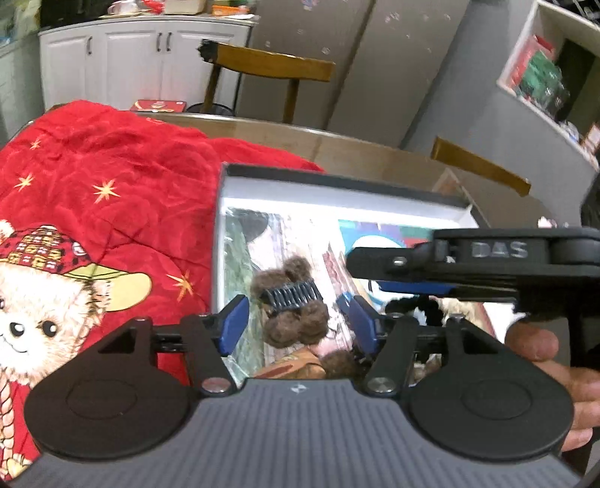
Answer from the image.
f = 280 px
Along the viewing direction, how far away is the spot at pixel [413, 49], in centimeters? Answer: 106.2
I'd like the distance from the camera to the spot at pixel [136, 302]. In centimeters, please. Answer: 17.3
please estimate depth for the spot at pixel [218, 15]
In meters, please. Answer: 1.182
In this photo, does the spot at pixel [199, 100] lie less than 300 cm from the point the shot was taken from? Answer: Yes.
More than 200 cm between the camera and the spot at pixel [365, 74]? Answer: No.
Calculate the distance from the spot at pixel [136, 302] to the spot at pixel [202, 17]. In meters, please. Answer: 1.568
